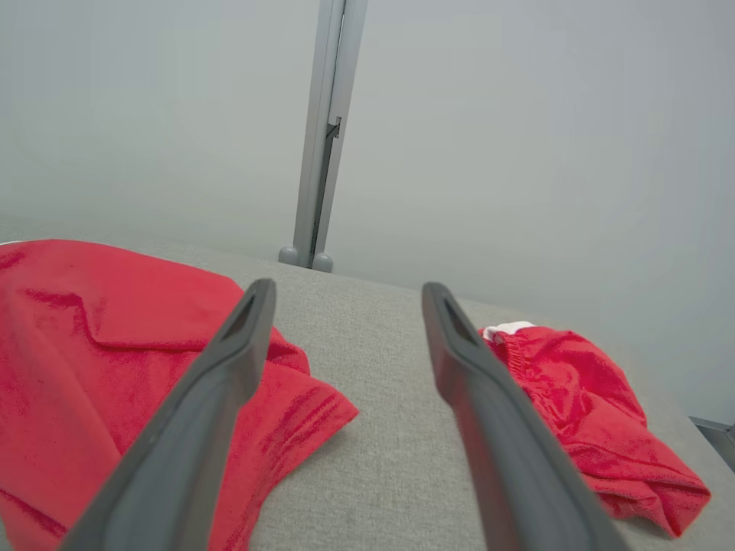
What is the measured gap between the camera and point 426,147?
24.87 inches

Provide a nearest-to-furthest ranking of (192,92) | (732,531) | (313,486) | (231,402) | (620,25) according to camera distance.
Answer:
(231,402) → (313,486) → (732,531) → (620,25) → (192,92)

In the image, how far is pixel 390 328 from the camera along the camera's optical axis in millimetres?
367

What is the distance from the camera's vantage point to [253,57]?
23.04 inches

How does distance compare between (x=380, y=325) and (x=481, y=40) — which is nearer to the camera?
(x=380, y=325)

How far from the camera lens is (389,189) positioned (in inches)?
26.42

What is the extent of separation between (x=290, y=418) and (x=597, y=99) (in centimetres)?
64.1

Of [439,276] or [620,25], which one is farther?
[439,276]

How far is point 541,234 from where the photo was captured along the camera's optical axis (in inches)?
26.91

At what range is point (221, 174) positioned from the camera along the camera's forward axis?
2.236 ft

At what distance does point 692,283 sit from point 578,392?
0.601 meters

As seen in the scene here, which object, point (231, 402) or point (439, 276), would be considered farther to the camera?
point (439, 276)

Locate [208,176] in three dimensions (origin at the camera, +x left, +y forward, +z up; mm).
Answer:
(297, 684, 186)

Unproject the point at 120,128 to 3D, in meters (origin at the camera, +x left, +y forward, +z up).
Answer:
(0.450, 0.652, 0.268)

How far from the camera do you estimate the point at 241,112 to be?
2.055ft

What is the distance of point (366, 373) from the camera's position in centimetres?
30.4

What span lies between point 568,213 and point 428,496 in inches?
23.17

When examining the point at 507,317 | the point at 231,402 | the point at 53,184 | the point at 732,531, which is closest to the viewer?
the point at 231,402

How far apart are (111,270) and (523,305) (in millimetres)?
691

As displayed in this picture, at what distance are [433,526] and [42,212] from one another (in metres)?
0.944

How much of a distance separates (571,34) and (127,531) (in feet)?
2.309

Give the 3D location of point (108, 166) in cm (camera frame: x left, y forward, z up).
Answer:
(49.8, 68.8, 21.0)

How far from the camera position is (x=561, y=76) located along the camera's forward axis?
56.4 cm
